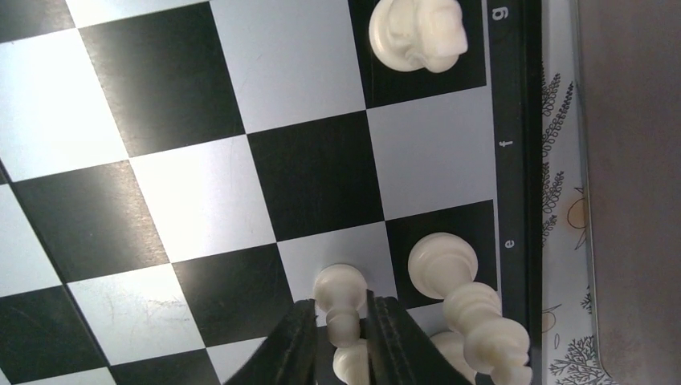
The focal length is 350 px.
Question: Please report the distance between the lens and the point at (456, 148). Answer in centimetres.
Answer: 9.3 cm

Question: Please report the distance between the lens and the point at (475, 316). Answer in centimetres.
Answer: 7.2 cm

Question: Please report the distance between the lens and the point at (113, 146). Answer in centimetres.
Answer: 8.9 cm

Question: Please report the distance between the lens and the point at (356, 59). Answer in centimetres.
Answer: 8.5 cm

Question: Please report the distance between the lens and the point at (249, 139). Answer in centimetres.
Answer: 9.0 cm

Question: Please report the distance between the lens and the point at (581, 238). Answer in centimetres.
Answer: 12.4 cm

